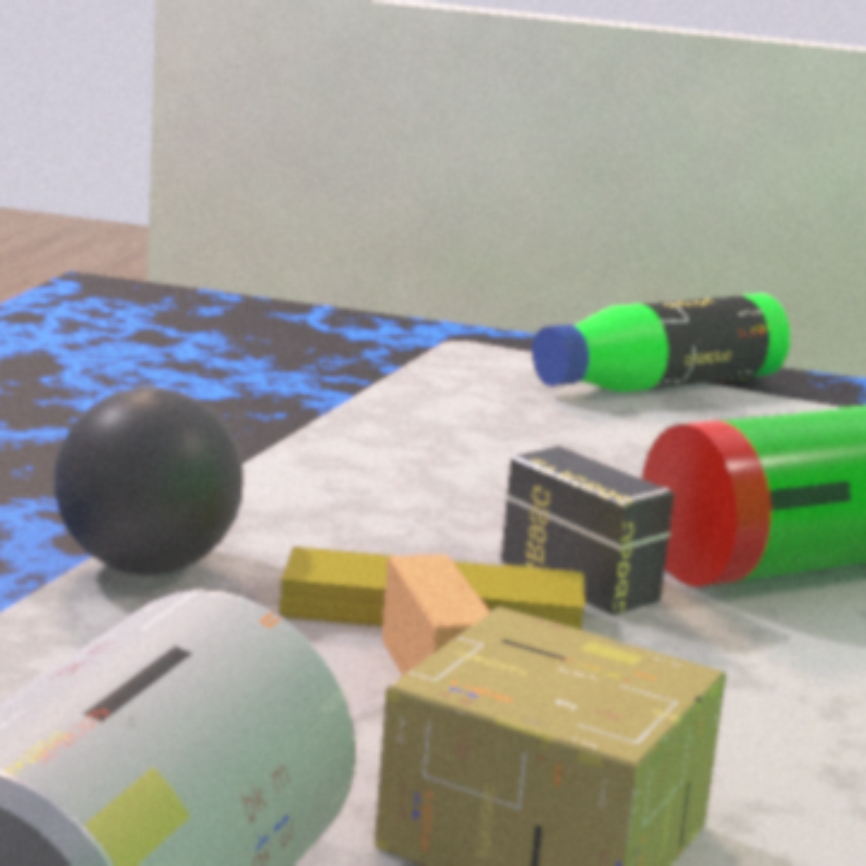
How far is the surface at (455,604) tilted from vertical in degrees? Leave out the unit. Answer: 90
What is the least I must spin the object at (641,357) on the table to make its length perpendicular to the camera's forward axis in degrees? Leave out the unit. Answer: 32
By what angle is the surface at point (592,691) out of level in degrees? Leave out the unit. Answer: 0
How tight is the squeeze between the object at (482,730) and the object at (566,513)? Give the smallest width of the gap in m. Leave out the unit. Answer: 0.119
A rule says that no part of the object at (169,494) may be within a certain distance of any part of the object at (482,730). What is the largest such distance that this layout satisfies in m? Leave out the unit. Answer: 0.138
